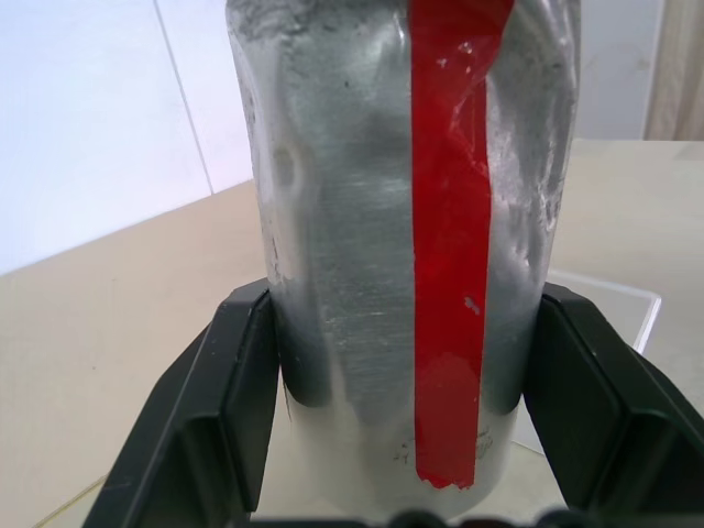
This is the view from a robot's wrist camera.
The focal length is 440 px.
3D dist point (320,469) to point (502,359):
43 mm
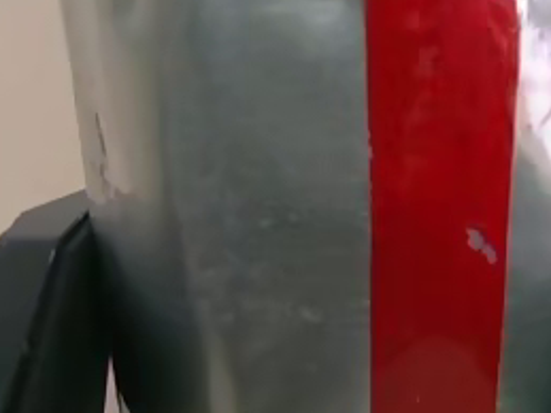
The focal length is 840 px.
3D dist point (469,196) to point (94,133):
32 mm
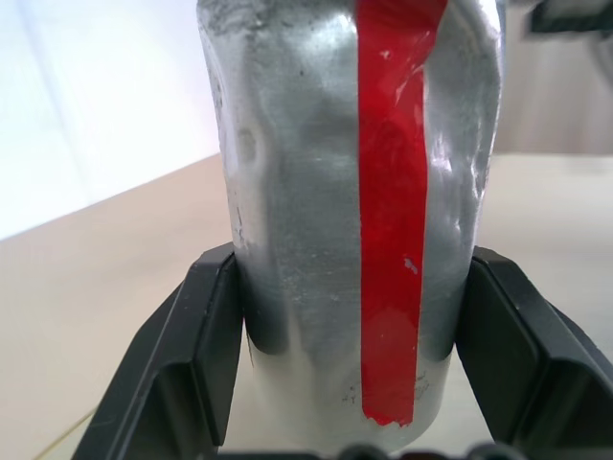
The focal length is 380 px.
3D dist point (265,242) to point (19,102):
589 mm
